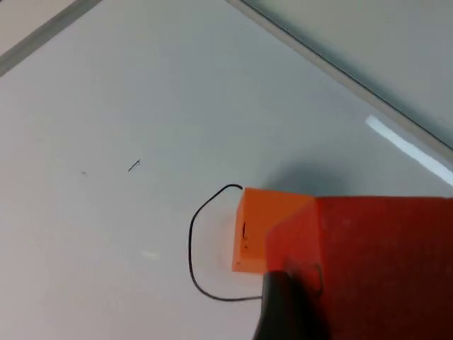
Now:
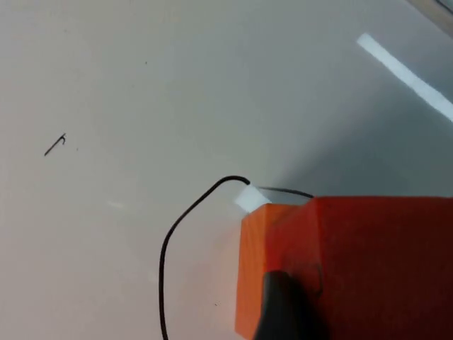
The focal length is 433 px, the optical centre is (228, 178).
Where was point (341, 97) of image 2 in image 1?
[299, 141]
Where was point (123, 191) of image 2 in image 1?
[168, 192]
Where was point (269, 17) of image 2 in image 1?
[256, 95]
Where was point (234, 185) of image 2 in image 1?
[233, 189]
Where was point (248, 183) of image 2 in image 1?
[241, 188]
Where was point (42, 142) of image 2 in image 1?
[124, 164]
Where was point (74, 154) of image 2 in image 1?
[142, 171]
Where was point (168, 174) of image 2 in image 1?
[194, 183]
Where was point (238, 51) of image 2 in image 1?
[237, 114]
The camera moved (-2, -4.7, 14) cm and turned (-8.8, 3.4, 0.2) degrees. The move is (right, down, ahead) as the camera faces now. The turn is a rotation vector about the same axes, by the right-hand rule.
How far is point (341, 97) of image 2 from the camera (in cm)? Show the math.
Same point in image 1: (299, 141)
Lens distortion: small
Without the rotation = (299, 141) rotated by (8.8, -3.4, -0.2) degrees = (274, 73)
Shift in x = 274 - 341 = -67 px
Pixels from centre = 274 - 228 = 46 px
Depth = (focal length × move right - pixels from centre × move ahead) / shift = (433 × (-2) - 46 × 14) / (-67) = (-866 - 644) / (-67) = -1510 / (-67) = 22.5 cm
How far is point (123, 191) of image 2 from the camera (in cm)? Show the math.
Same point in image 1: (168, 192)
Lens distortion: small
Without the rotation = (168, 192) rotated by (8.8, -3.4, -0.2) degrees = (141, 125)
Shift in y = 125 - 191 = -66 px
Pixels from centre = 125 - 178 = -53 px
Depth = (focal length × move down - pixels from centre × move ahead) / shift = (433 × (-4.7) - (-53) × 14) / (-66) = (-2035.1 - (-742)) / (-66) = -1293.1 / (-66) = 19.6 cm
